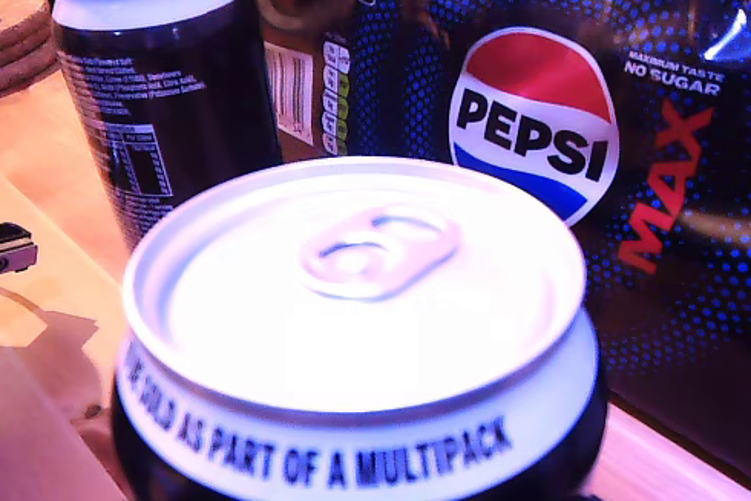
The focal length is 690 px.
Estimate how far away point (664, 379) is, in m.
0.190
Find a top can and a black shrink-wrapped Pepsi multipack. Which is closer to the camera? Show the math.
Top can: at (341, 284), depth ≈ 8.3 cm
Black shrink-wrapped Pepsi multipack: at (655, 104), depth ≈ 16.4 cm
Depths: 8.3 < 16.4
Answer: top can
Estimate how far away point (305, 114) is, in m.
0.275
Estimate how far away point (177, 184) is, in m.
0.226
